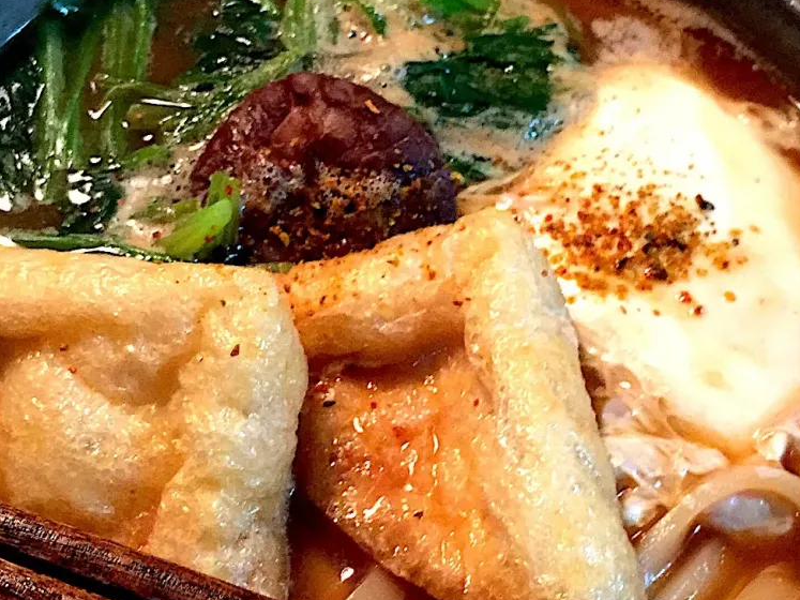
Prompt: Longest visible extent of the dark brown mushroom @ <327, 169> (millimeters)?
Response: Best guess, 41mm.

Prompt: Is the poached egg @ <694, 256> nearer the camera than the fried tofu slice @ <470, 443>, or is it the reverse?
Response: Should be the fried tofu slice.

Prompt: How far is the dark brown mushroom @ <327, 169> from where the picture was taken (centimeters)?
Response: 24.8cm, roughly.

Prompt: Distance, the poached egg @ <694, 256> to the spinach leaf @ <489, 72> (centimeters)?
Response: Around 5.4cm.

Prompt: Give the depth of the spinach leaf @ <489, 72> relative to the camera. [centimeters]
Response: It's about 28.1cm away.

